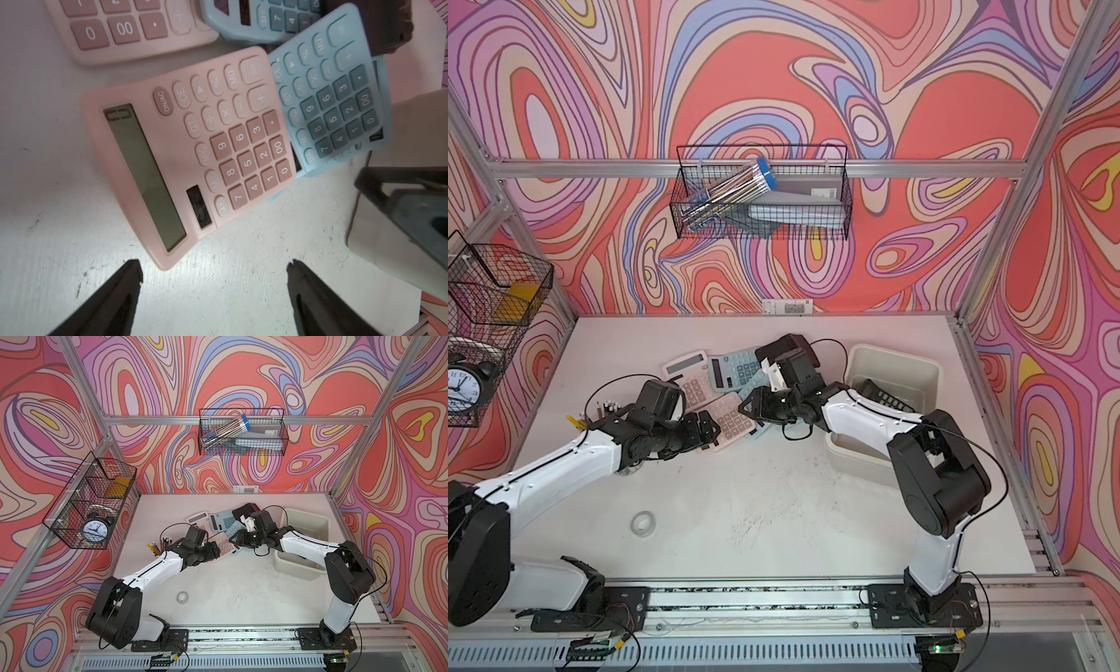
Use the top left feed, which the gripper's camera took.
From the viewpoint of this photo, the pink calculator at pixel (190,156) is 14 cm away.
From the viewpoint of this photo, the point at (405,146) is 29 cm away.
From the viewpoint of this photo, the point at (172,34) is 14 cm away.
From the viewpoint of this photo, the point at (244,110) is 15 cm away.
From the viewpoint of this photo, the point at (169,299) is 17 cm away.
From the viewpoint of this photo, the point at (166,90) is 12 cm away.
